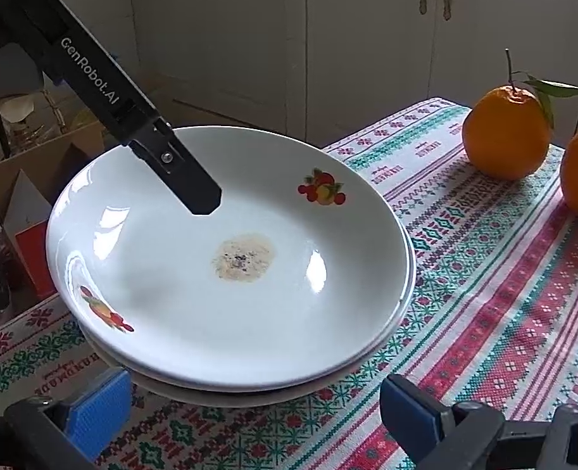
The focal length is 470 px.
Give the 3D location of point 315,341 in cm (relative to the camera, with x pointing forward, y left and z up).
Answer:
(21.6, -1.3, -4.9)

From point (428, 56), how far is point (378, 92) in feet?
0.619

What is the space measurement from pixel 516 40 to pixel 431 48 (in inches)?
8.47

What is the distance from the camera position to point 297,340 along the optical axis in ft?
0.720

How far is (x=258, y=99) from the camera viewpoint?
1.485 m

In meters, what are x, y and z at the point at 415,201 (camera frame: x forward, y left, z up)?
(0.355, -0.098, 0.026)

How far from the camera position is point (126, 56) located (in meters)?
1.720

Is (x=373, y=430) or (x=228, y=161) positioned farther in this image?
(x=228, y=161)

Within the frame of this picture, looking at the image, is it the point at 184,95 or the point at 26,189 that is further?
the point at 184,95

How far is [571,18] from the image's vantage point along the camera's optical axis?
76.2cm

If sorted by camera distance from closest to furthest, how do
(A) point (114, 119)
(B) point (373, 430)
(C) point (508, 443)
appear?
1. (C) point (508, 443)
2. (A) point (114, 119)
3. (B) point (373, 430)

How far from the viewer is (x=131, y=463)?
0.184 meters

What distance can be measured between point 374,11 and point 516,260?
3.133 feet

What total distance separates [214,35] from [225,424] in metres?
1.478

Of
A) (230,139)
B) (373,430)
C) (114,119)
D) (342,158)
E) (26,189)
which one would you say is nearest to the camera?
(114,119)

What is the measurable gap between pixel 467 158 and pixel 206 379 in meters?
0.347

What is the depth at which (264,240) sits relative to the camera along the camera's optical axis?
10.92 inches

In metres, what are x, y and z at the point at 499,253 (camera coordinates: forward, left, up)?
(0.308, -0.147, -0.011)

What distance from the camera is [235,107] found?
157.8 centimetres

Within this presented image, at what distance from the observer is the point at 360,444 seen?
0.196 metres

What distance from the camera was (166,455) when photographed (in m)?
0.189

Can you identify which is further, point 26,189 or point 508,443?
point 26,189

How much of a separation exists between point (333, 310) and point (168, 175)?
10.4 centimetres
